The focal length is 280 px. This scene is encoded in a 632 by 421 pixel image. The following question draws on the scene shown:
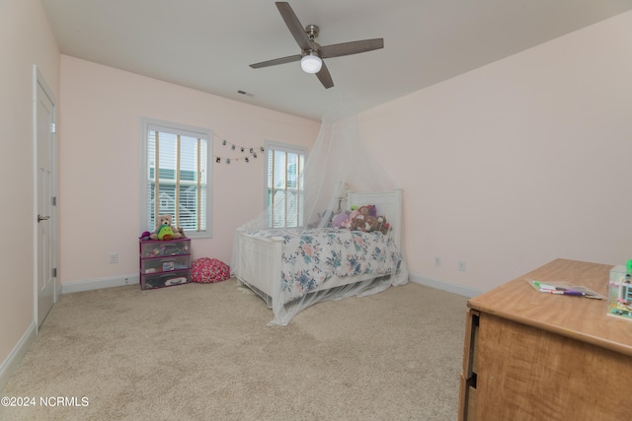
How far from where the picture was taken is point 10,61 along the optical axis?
1.59 m

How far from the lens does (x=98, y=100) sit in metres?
3.12

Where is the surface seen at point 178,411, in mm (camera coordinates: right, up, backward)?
(-674, -985, -1352)

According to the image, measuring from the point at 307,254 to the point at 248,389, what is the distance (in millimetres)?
1348

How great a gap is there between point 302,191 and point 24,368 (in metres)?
2.60

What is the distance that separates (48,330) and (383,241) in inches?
127

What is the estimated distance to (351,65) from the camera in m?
2.99

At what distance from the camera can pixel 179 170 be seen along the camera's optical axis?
3680mm

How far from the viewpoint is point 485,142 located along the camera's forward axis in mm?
3035

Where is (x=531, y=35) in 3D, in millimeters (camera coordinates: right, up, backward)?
(1926, 1560, -2467)

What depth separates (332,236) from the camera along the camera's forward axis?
300 cm

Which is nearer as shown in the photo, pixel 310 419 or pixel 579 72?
pixel 310 419

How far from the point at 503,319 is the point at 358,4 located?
2300 millimetres

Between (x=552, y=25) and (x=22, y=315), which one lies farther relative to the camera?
(x=552, y=25)

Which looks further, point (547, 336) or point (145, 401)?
point (145, 401)

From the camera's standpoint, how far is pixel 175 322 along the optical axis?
7.66 ft

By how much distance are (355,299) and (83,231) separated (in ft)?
10.2

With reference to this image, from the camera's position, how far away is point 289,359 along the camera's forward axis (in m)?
1.82

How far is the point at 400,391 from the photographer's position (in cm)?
153

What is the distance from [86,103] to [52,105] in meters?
0.49

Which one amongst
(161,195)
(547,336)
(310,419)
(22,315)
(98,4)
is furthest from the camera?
(161,195)

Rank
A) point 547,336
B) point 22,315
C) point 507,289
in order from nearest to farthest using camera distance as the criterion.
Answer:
point 547,336
point 507,289
point 22,315

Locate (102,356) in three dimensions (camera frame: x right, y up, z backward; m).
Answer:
(-1.40, -0.96, -1.81)
